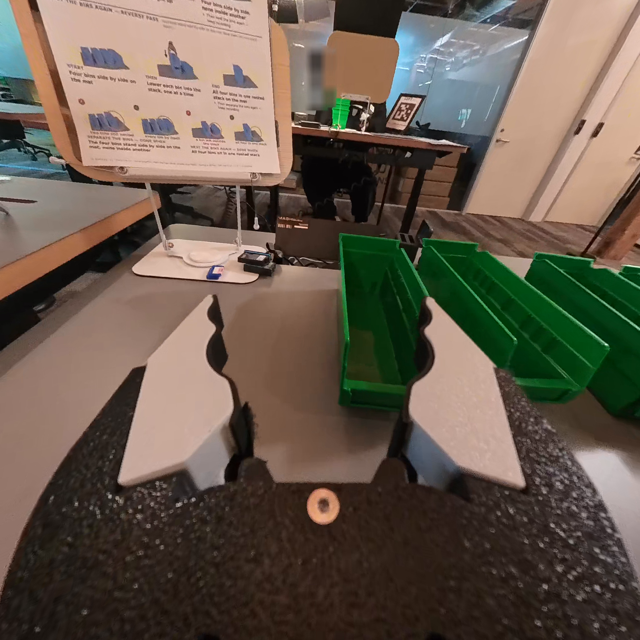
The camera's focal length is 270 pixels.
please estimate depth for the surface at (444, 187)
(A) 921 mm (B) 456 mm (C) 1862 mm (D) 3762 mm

(D)

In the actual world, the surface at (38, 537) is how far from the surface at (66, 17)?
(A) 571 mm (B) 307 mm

(A)

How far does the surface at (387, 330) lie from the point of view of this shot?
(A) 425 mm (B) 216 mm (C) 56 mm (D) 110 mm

(A)

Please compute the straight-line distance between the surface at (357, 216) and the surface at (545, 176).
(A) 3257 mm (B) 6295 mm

(A)

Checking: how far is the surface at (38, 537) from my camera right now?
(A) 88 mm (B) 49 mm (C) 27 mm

(B)

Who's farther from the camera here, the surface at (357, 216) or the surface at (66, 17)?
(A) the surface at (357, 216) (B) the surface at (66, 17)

(A)

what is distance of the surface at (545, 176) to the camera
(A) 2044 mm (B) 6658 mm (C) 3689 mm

(C)

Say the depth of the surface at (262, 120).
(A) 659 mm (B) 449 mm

(B)

